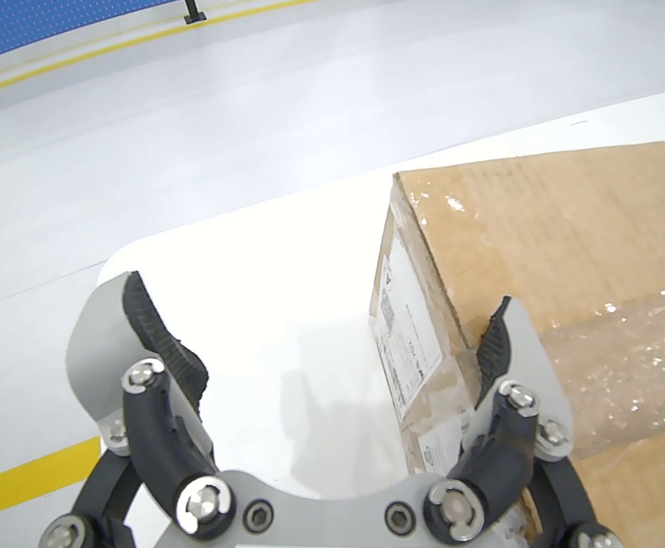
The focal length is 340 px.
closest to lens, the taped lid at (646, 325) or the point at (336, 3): the taped lid at (646, 325)
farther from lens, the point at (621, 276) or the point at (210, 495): the point at (621, 276)
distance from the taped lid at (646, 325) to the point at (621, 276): 22mm
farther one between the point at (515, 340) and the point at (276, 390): the point at (276, 390)
